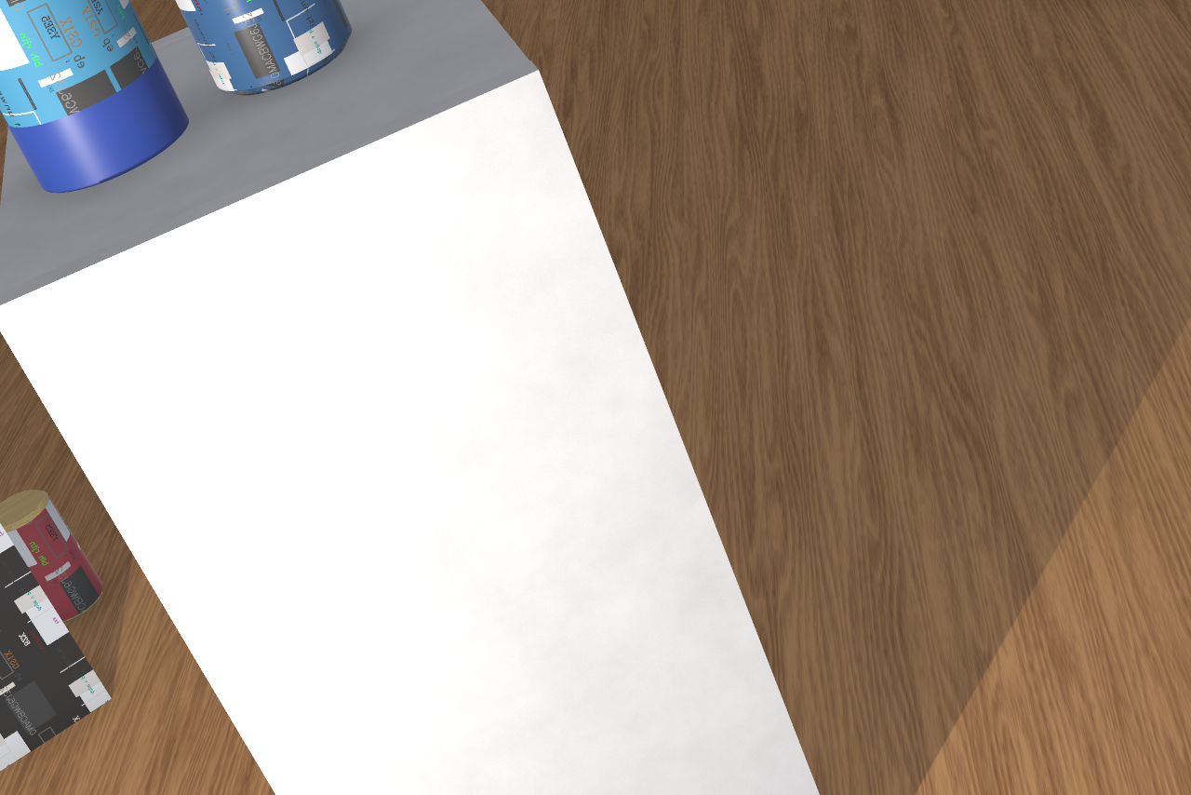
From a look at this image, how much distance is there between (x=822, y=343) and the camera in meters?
1.752

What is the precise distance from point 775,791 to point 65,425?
1.595ft

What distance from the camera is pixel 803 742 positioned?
1310 millimetres

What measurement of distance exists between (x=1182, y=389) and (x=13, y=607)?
3.286ft

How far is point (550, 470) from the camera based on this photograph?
98.7 cm

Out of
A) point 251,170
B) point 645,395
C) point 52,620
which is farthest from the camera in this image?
point 52,620

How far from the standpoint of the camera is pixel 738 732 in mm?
1097

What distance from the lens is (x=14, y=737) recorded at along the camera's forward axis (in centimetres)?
162.3

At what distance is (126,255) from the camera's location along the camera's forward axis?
2.880ft

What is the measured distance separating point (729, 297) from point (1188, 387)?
0.529 m

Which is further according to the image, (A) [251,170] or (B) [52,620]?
(B) [52,620]

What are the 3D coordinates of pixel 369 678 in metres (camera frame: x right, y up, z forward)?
(-0.124, -0.155, 1.015)

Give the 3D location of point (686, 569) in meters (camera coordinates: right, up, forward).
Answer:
(0.051, -0.097, 1.037)

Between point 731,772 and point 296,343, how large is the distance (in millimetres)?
392

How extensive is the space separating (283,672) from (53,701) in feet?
2.344

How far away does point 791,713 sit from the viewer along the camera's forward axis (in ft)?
4.395

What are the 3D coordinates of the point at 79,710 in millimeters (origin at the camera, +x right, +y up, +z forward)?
(-462, -280, 1648)

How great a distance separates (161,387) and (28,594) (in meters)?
0.754

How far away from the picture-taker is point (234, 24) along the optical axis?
38.63 inches

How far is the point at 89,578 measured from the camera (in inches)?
70.96

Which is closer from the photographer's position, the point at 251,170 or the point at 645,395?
the point at 251,170

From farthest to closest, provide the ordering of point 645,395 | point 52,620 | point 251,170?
point 52,620, point 645,395, point 251,170
